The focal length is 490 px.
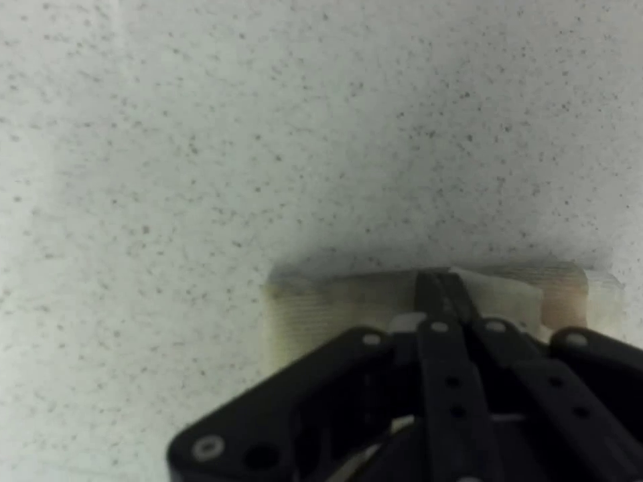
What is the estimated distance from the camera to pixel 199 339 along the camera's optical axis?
0.179 meters

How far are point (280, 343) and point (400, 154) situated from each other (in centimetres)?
8.6

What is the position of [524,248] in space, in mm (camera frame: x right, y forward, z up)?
(90, 214, -3)

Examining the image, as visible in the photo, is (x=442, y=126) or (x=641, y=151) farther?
(x=641, y=151)

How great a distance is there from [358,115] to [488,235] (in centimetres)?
7.7

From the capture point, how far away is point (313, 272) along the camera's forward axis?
0.188m

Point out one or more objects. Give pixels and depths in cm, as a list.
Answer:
- towel (330, 308): 17.6 cm

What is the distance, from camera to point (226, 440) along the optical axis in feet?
0.292

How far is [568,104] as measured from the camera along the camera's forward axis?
211mm

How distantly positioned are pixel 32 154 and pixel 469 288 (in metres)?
0.154

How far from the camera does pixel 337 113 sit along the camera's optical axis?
183 millimetres

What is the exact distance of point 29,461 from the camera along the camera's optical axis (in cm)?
16.9

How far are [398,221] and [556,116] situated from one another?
0.087 meters

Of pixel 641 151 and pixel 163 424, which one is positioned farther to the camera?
pixel 641 151

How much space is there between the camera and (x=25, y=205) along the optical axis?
0.521 feet

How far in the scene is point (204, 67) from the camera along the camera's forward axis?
0.168m

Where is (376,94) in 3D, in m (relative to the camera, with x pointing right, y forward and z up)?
(0.021, 0.186, 0.056)

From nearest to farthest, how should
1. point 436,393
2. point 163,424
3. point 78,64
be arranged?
point 436,393 → point 78,64 → point 163,424
